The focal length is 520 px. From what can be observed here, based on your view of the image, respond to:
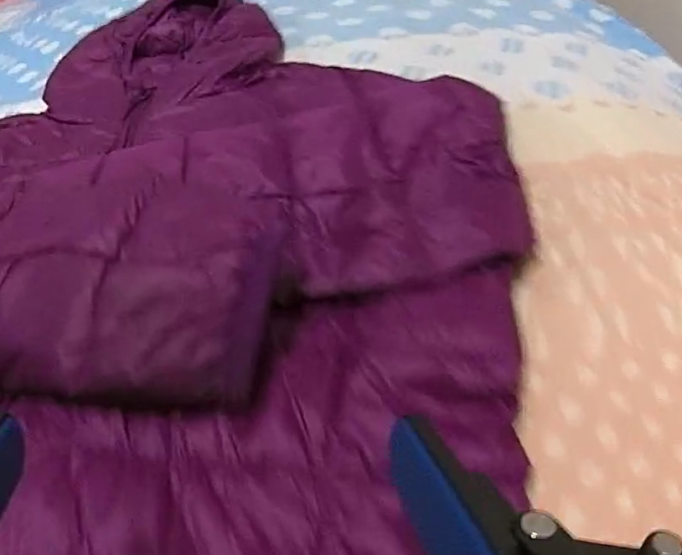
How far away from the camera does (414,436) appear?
0.341ft

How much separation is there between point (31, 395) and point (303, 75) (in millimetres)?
294

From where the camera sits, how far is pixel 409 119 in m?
0.292

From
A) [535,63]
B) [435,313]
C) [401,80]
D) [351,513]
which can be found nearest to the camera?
[351,513]

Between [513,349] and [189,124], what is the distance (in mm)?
252

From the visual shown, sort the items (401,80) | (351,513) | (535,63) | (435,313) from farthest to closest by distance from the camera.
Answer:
1. (535,63)
2. (401,80)
3. (435,313)
4. (351,513)

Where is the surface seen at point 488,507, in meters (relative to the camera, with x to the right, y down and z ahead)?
(0.028, 0.039, 0.082)

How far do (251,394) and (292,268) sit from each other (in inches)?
2.35

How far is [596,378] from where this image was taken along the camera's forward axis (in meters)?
0.192

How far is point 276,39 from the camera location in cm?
44.3

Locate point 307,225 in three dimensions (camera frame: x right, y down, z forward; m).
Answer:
(-0.016, -0.024, 0.239)

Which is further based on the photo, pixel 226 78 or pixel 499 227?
pixel 226 78

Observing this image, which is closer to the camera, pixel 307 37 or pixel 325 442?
pixel 325 442

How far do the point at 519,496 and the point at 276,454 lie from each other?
8.9 centimetres

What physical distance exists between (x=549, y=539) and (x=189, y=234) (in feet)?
0.679

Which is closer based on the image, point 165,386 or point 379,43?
point 165,386

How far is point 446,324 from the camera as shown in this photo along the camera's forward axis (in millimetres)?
204

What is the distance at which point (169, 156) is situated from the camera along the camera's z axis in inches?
11.64

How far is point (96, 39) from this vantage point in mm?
451

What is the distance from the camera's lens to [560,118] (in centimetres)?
32.6

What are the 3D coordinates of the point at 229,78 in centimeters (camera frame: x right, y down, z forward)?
(-8.1, -15.7, 37.5)

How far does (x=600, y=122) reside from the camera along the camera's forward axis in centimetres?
32.3

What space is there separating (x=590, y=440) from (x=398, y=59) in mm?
334
